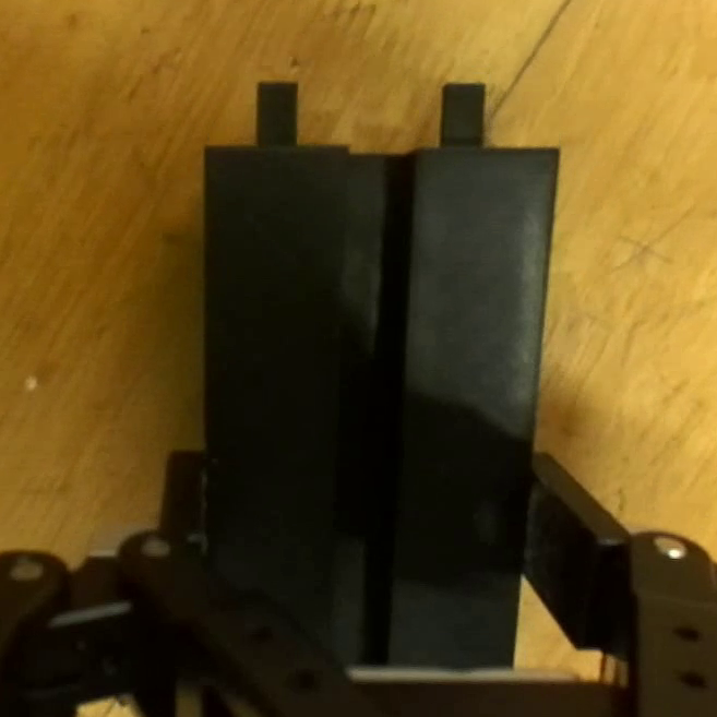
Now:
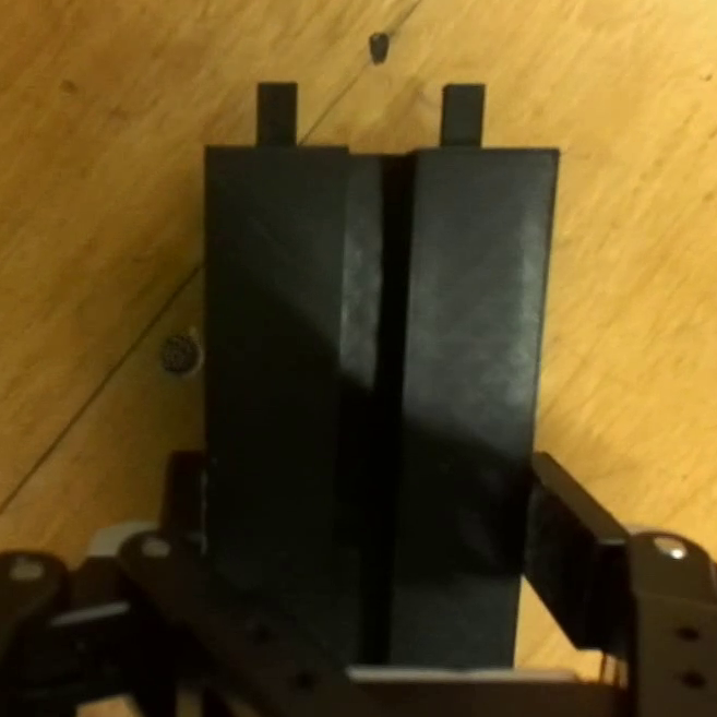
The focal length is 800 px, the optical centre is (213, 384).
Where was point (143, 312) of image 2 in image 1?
hidden
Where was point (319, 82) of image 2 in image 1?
hidden
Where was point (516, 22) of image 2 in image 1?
[612, 93]
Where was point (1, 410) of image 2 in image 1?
hidden
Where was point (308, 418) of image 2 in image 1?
moved
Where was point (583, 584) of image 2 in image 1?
on the gripper
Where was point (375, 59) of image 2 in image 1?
hidden
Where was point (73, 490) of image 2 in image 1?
hidden
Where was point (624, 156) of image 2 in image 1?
out of view
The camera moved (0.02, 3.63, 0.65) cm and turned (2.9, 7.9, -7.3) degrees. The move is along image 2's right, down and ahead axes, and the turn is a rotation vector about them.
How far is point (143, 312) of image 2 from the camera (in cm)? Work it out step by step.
Match in image 1: hidden, so can't triangulate
Estimated depth ≈ 17.3 cm
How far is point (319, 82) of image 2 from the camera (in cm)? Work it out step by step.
Match in image 1: hidden, so can't triangulate
Estimated depth ≈ 17.1 cm
